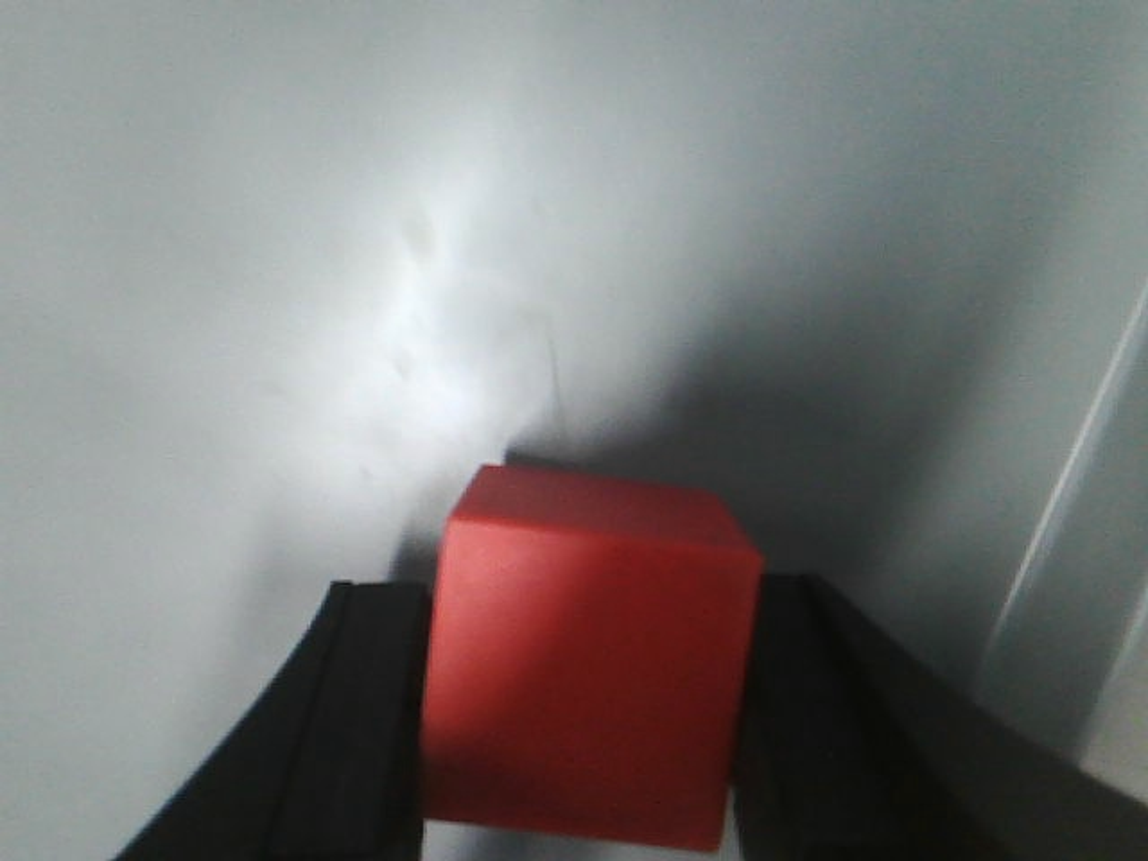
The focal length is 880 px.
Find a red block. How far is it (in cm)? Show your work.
Location: (596, 600)
Edges: (431, 635), (744, 678)
Size in pixels = √((744 − 431)² + (678 − 635)²) = 316 px
True size ≈ 3.3 cm
Depth = focal length × true size ÷ size in pixels = 880 × 3.3 ÷ 316 = 9.2 cm
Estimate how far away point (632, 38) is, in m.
0.125
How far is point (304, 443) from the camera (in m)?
0.136
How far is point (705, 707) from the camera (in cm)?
9.4
